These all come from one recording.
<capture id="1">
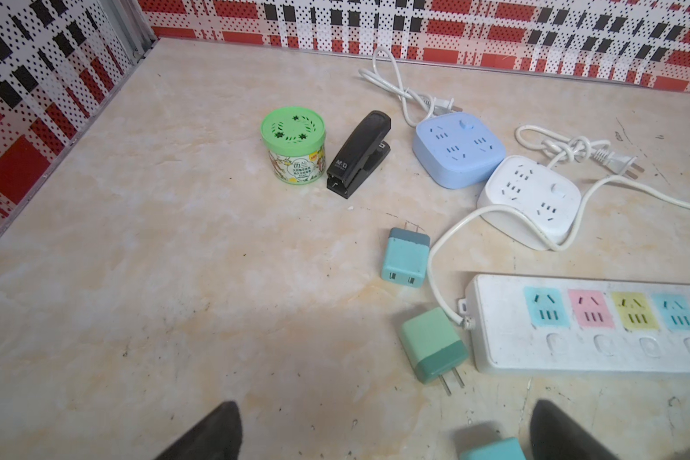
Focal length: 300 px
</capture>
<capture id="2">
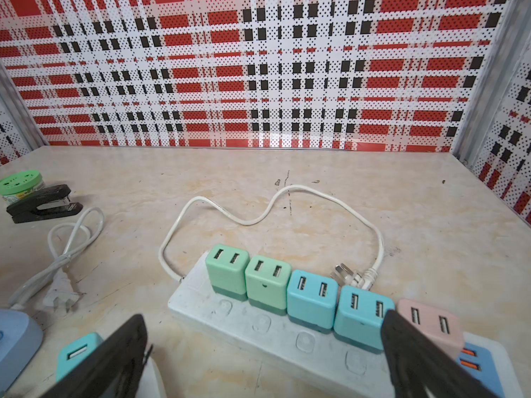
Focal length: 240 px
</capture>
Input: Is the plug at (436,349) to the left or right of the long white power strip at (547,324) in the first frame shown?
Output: left
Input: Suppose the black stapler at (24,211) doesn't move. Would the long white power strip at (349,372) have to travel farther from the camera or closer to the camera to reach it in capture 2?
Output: farther
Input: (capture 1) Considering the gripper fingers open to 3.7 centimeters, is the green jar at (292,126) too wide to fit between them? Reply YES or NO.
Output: YES
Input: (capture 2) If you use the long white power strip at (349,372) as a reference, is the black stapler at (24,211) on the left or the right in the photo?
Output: left
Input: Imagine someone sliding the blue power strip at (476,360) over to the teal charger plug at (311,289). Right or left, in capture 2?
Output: left
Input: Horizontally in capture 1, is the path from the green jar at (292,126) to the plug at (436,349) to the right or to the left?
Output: right
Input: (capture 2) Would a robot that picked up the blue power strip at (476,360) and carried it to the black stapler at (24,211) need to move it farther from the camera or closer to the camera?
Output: farther
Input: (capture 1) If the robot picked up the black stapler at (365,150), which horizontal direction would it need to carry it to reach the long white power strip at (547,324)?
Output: right
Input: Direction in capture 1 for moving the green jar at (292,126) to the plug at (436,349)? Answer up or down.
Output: down
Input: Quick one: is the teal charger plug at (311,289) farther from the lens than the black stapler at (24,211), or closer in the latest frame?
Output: closer
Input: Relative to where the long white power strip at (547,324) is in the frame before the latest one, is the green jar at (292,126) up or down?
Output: up
